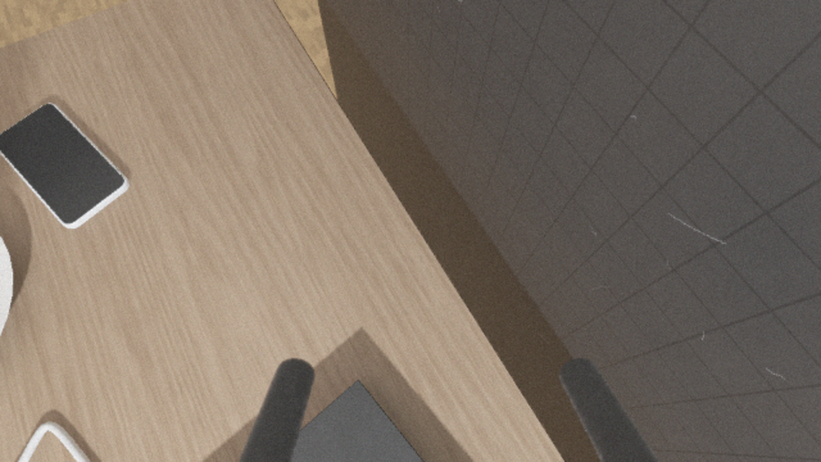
> Please say if the point at (562,108) is on the left or right of the tool. Tell me briefly.
Right for the point at (562,108).
> If the hand keeps moving straight where it points, how far until the fingertips are level with the point at (562,108)? I need it in mm. A rough figure will do. Tell me briefly.
About 233 millimetres.
> Left or right of the gripper: the point at (703,35)? Tell me briefly.
Right, as far as I can tell.
